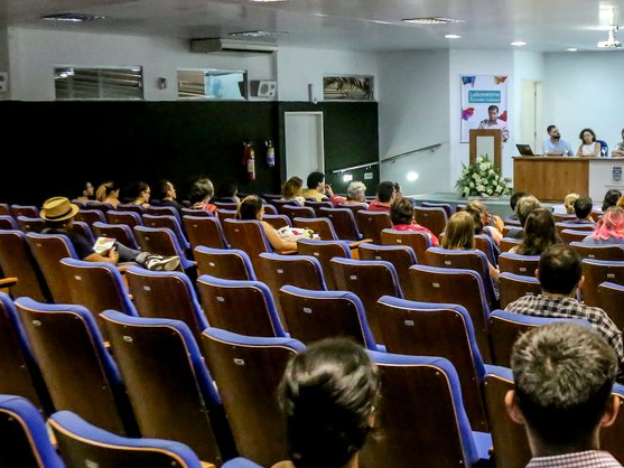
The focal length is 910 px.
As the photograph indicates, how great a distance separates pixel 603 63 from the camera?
19.5 metres

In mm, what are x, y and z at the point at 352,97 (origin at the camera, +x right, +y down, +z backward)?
(893, -2891, -19677)

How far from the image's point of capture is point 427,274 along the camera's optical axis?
16.7ft

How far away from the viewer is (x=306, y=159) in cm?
1860

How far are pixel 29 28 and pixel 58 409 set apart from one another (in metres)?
10.8

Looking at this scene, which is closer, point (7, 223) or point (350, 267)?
point (350, 267)

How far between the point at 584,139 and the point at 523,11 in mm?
5649

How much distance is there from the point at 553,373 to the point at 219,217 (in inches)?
278

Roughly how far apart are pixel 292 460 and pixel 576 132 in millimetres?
19280

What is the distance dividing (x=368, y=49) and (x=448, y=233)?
43.8ft

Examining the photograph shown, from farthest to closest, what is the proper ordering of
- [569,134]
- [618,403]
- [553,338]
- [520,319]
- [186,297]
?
[569,134], [186,297], [520,319], [618,403], [553,338]

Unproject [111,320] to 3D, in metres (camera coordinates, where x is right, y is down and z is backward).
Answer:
(-0.76, 0.34, -3.62)

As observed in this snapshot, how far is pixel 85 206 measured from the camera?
1050 centimetres

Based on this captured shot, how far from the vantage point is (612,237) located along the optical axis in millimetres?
6856

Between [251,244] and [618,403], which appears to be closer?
[618,403]

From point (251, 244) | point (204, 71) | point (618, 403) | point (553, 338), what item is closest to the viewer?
point (553, 338)

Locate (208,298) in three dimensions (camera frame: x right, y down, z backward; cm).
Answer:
(-52, 33, -476)

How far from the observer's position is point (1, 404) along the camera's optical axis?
234cm

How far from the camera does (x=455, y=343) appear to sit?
12.5 feet

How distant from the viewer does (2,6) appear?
11383mm

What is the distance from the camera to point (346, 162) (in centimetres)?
1934

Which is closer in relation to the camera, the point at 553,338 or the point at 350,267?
the point at 553,338

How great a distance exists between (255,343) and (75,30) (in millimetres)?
12299
